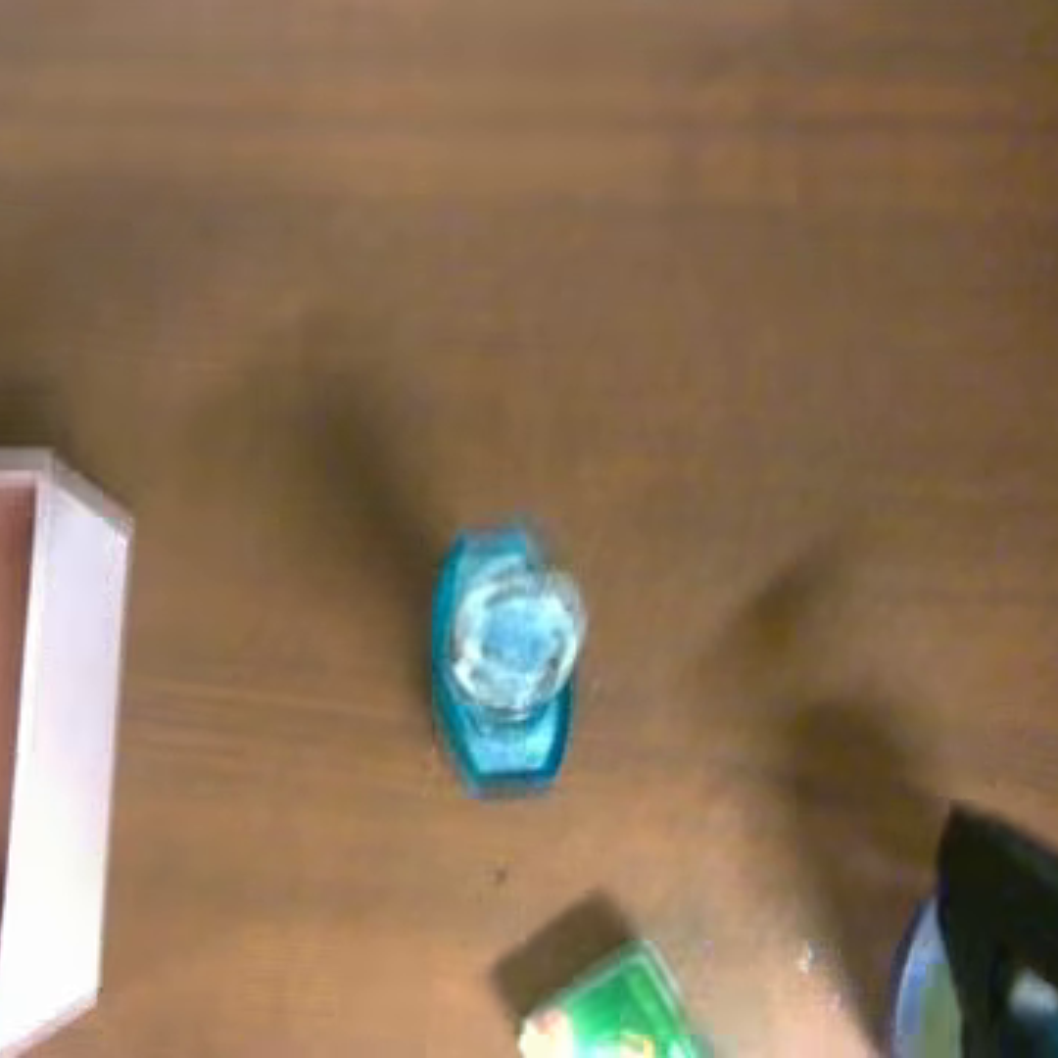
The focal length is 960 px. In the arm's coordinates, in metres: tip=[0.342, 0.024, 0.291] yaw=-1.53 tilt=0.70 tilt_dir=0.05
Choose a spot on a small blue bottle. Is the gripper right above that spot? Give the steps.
Small blue bottle: at (506, 606)
Going straight down, the gripper lands at: (434, 815)
Error right in the picture ≈ 0.017 m
Error up in the picture ≈ 0.051 m
Picture right, in the arm's axes = (cos(yaw), sin(yaw)) = (cos(-1.53), sin(-1.53)) = (0.041, -0.999)
Picture up, in the arm's axes = (-sin(yaw), cos(yaw)) = (0.999, 0.041)
Move = error right × picture right + error up × picture up = 0.017 × (0.041, -0.999) + 0.051 × (0.999, 0.041) = (0.052, -0.015) m
Goal = tip + move = (0.342, 0.024) + (0.052, -0.015) = (0.394, 0.009) m
Length of the move = √(0.052² + (-0.015)²) = 0.054 m
Lined up (within 0.02 m)? 0.054 ≥ 0.02, so no
